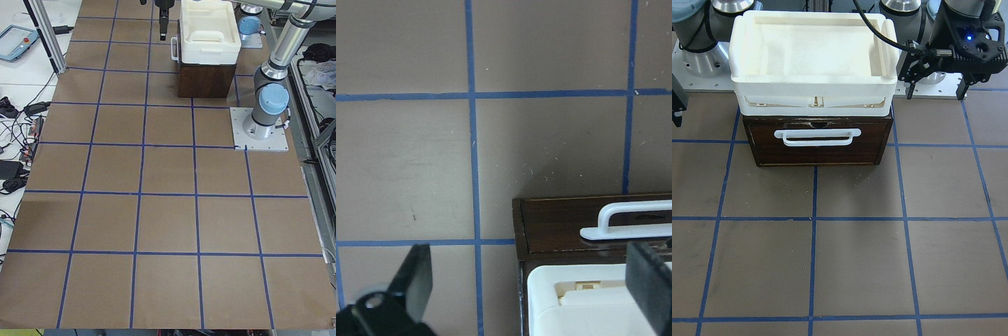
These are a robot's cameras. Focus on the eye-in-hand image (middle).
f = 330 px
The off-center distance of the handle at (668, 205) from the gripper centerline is 0.17 meters to the right.
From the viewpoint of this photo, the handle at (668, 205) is 0.37 meters away.
